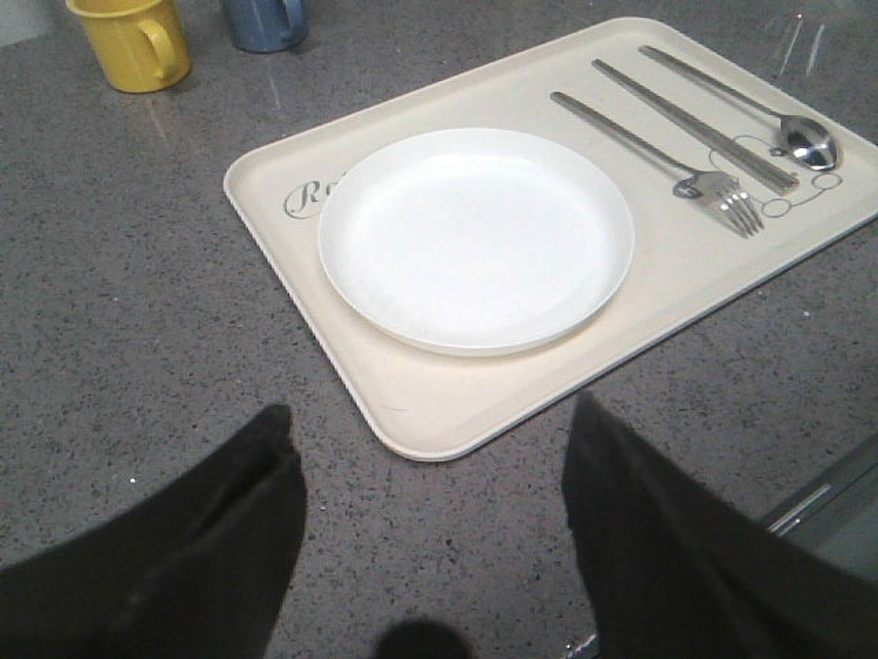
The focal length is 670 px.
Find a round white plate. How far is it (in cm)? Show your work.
Position in the image: (473, 238)
Edges: (318, 242), (633, 242)
Apparent size = 633 - 318 = 315 px
Actual size ~ 18.0 cm
Distance = focal length * actual size / apparent size = 670 * 18.0 / 315 = 38.3 cm
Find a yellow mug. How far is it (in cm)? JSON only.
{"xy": [131, 40], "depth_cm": 48.9}
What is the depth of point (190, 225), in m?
0.426
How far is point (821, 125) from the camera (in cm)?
45.8
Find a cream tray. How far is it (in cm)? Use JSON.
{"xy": [454, 412], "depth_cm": 33.1}
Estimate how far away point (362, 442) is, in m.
0.323
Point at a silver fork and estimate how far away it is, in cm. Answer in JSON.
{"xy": [711, 181], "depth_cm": 42.9}
